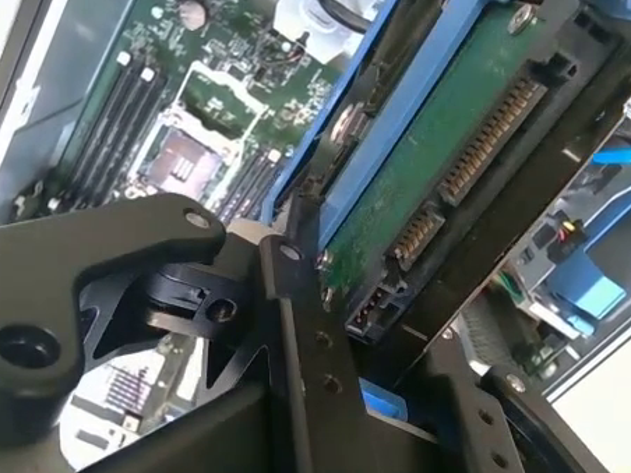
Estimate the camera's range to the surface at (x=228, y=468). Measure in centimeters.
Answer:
I'd estimate 7.0cm.
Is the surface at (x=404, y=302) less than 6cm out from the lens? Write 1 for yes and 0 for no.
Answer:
0
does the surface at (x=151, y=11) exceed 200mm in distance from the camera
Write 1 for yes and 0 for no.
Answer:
1
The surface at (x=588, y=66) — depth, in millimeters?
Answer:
It's roughly 91mm from the lens.
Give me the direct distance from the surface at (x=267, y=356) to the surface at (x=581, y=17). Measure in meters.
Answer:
Approximately 0.076m.
